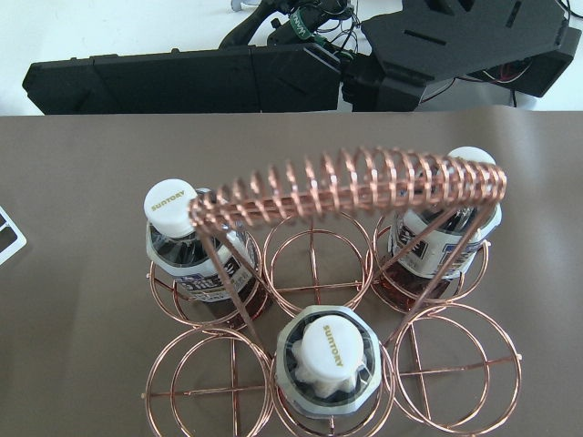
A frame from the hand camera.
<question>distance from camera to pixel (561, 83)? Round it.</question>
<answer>25 in.</answer>
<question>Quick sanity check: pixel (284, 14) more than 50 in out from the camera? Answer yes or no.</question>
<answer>no</answer>
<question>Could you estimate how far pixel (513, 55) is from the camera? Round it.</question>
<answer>It's roughly 20 in from the lens.</answer>
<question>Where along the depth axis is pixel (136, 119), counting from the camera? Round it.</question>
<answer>That's 20 in.</answer>
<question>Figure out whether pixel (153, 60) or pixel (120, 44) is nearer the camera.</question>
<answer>pixel (153, 60)</answer>
